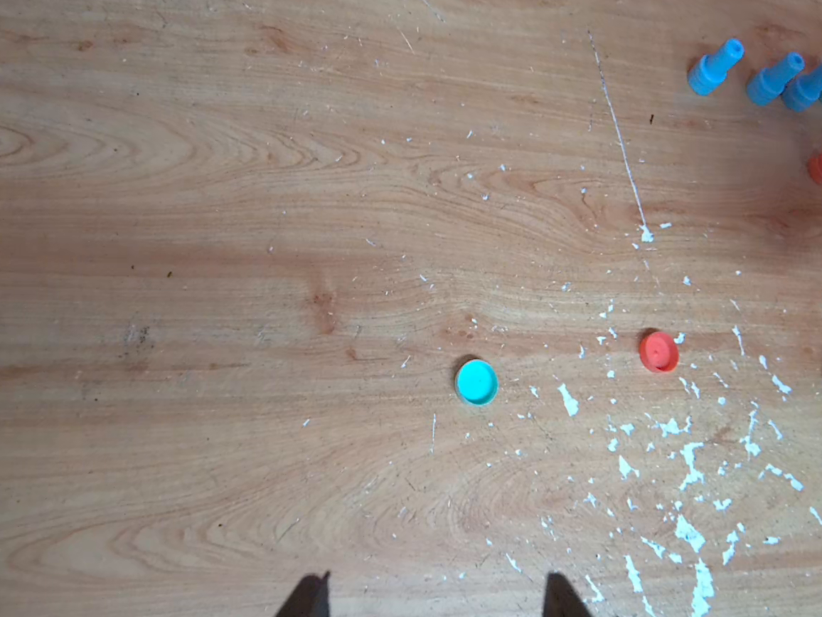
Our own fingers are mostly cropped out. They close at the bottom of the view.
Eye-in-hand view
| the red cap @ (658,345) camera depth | 33.6 centimetres |
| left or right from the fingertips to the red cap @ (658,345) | right |
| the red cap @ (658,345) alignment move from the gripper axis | right: 16.0 centimetres / down: 7.4 centimetres |
